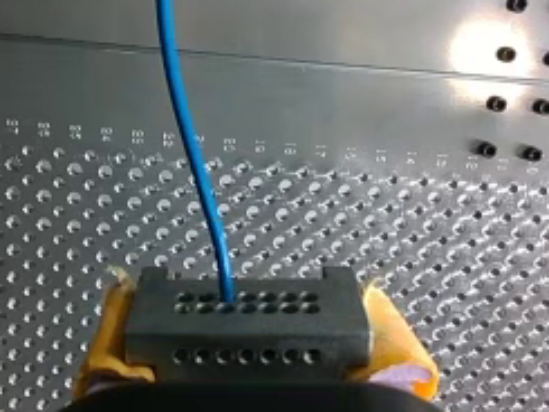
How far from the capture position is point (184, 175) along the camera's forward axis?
1.452 ft

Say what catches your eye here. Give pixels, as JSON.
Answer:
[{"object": "cable", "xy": [187, 122]}]

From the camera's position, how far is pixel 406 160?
0.45 metres

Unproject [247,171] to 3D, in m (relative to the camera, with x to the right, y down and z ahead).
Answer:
(-0.018, -0.023, 0.444)

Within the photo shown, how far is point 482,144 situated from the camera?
44.8 centimetres

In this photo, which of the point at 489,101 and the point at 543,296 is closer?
the point at 489,101

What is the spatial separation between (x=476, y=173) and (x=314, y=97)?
0.12m

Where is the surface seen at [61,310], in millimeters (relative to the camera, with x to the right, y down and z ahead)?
(-149, 73, 465)

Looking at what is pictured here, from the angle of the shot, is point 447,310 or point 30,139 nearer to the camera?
point 30,139

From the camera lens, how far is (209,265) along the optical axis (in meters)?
0.46

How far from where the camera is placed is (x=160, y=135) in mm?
434

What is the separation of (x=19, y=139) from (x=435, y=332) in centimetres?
31.6

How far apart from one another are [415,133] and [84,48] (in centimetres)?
21.7

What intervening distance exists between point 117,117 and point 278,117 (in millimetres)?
104

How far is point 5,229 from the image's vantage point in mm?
446

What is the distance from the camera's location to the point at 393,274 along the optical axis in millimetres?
474

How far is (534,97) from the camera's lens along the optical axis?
0.44 m

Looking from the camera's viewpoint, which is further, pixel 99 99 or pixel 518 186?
pixel 518 186
